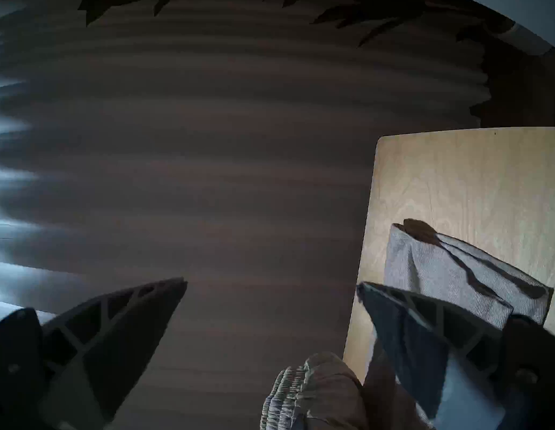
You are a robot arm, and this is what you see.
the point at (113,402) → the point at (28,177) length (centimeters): 131.1
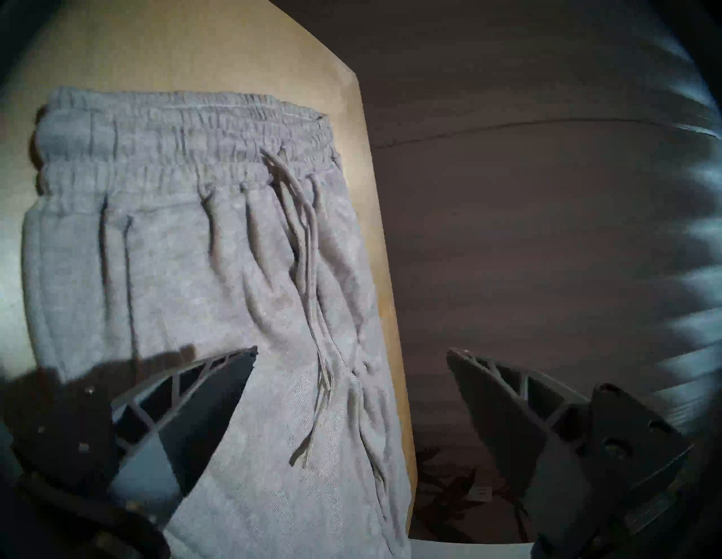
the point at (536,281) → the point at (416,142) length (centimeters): 70.8
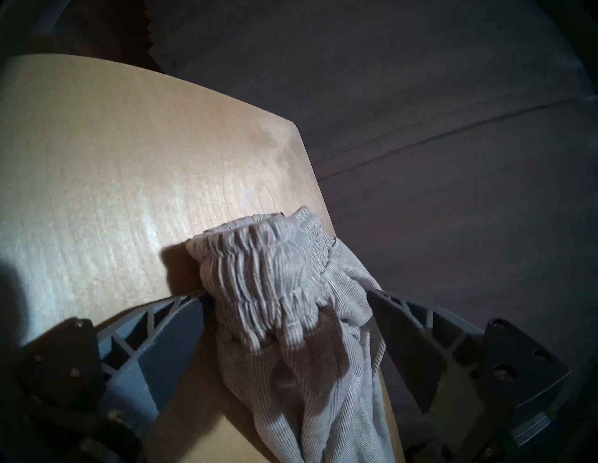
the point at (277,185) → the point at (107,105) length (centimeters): 16.3
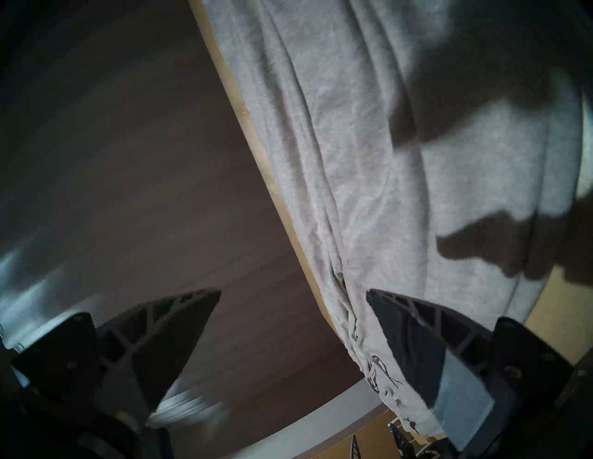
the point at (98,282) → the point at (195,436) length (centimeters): 199.8
